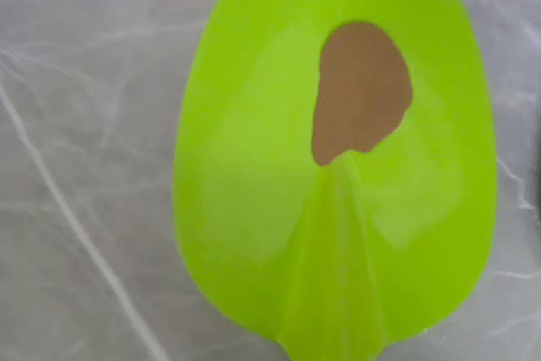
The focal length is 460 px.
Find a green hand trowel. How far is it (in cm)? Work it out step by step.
Pixel: (334, 152)
Opposite edges: (179, 245), (490, 245)
Size in pixels = 490 - 179 = 311 px
Real size ≈ 7.0 cm
Distance from the camera = focal length * real size / size in pixels = 460 * 7.0 / 311 = 10.4 cm
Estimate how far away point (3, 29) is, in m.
0.132
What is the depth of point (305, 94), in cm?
10.2
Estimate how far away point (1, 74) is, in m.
0.131
